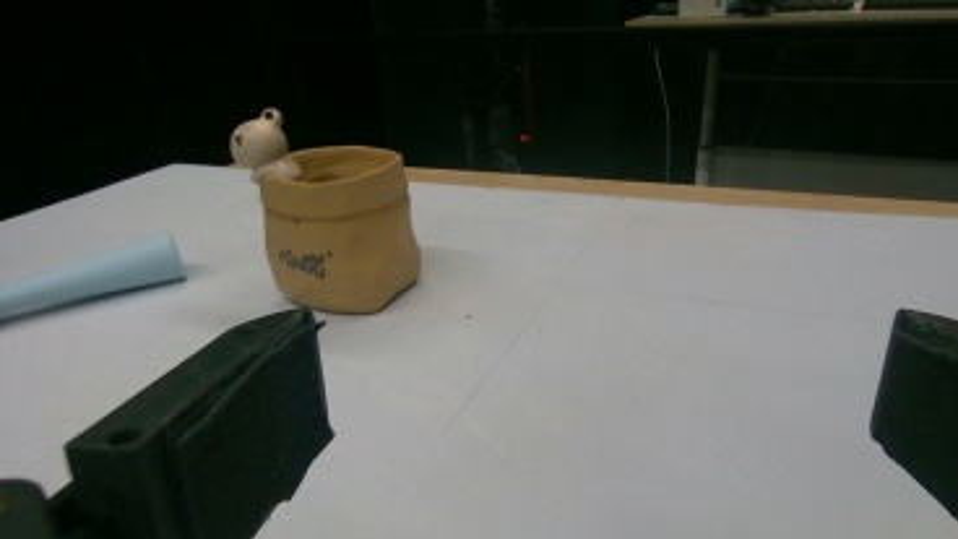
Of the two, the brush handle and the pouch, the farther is the brush handle.
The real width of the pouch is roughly three inches.
